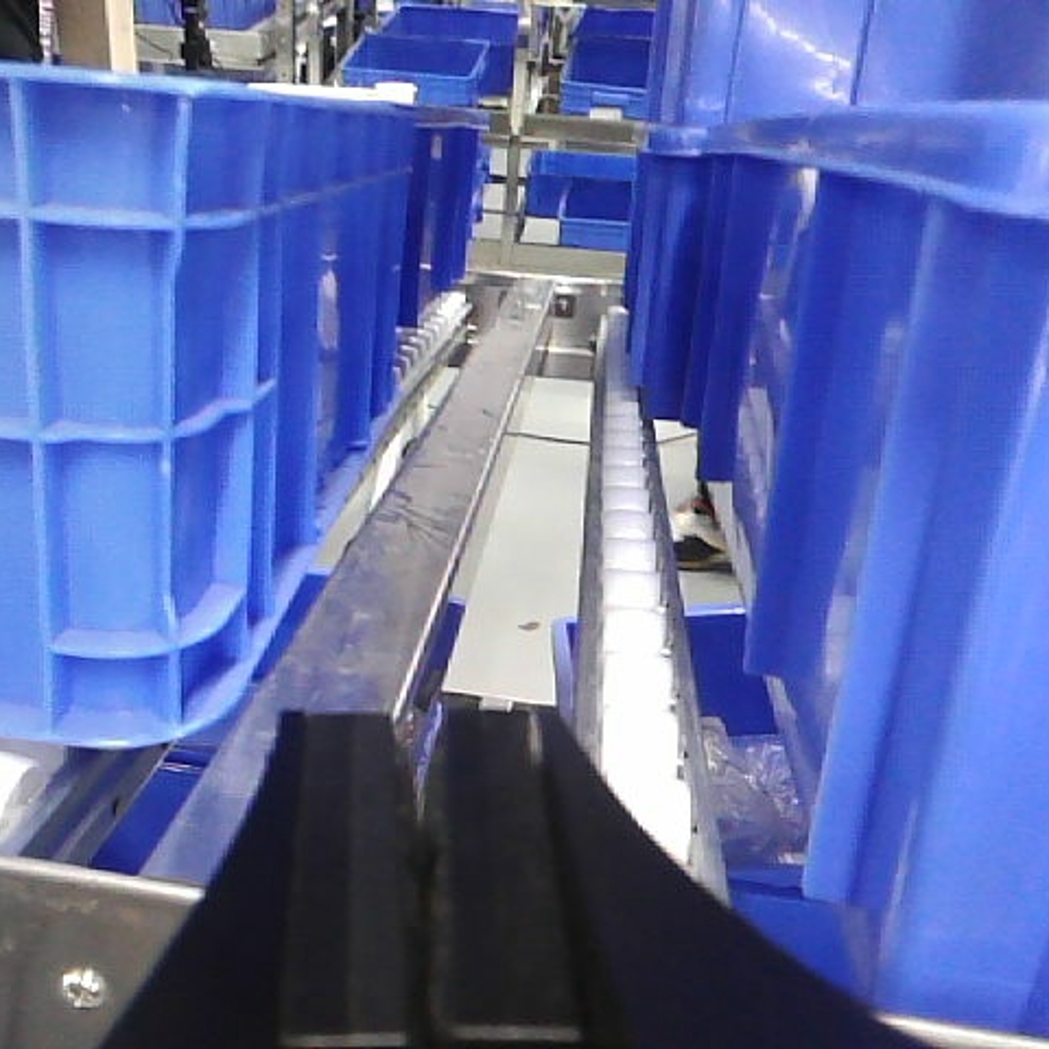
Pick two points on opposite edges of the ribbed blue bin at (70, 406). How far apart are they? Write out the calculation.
Real size ≈ 15.7 cm
Edges: (44, 740), (97, 74)
Size in the image = √((97 − 44)² + (740 − 74)²) = 668 px
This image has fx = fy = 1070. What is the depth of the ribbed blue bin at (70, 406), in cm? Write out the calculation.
Distance from the camera = focal length × real size ÷ size in the image = 1070 × 15.7 ÷ 668 = 25.1 cm
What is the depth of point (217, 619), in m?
0.28
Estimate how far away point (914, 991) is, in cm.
20.0
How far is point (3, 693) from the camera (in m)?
0.27
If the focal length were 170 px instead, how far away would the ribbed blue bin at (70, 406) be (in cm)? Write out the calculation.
Distance from the camera = focal length × real size ÷ size in the image = 170 × 15.7 ÷ 668 = 4.0 cm
